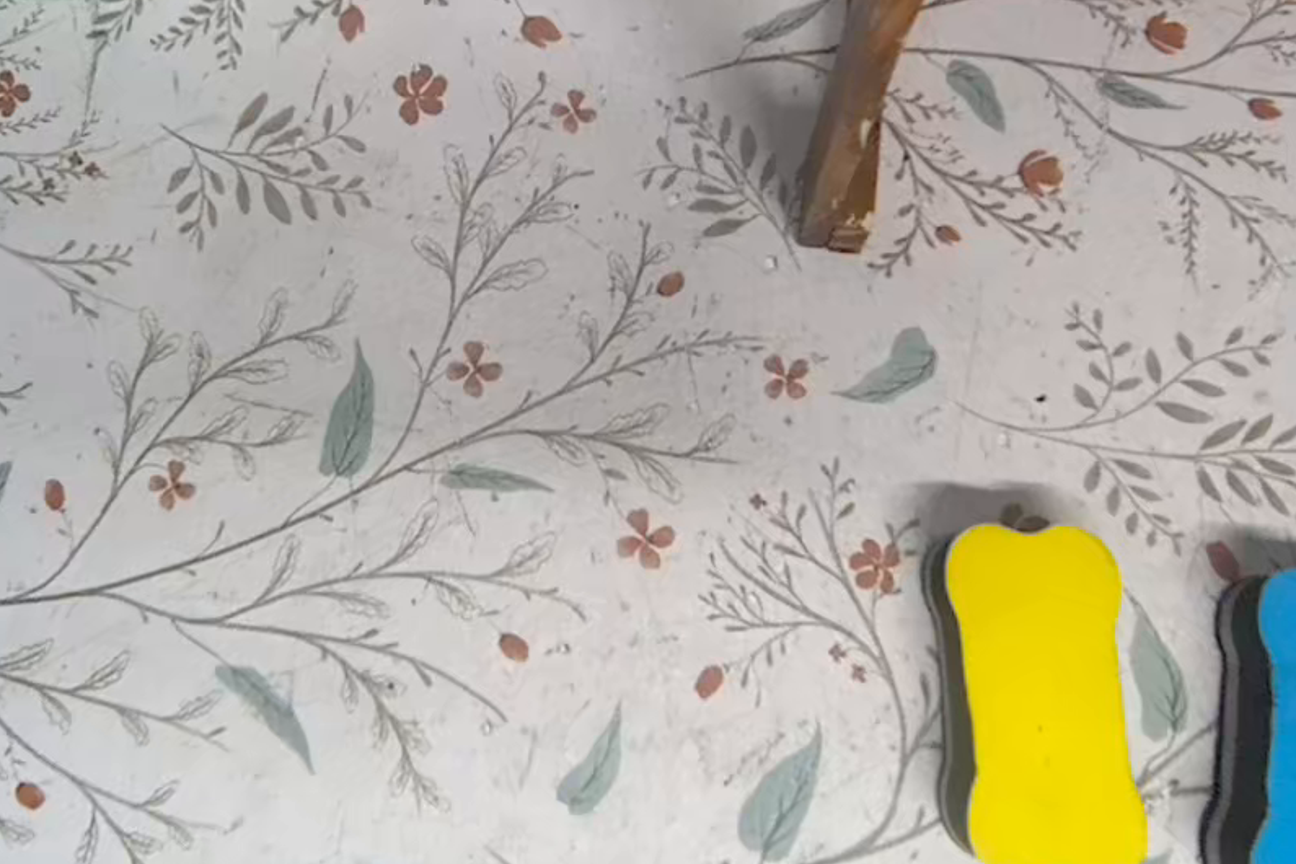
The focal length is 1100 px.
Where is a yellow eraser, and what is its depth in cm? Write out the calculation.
Location: (1044, 802)
Opposite edges: (954, 704), (1122, 700)
Size in pixels = sqrt((1122 - 954)**2 + (704 - 700)**2) = 168 px
Actual size ~ 3.7 cm
Depth = focal length * actual size / size in pixels = 1100 * 3.7 / 168 = 24.2 cm
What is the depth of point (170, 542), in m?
0.29
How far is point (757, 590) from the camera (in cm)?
27.7
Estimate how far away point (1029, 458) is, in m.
0.28
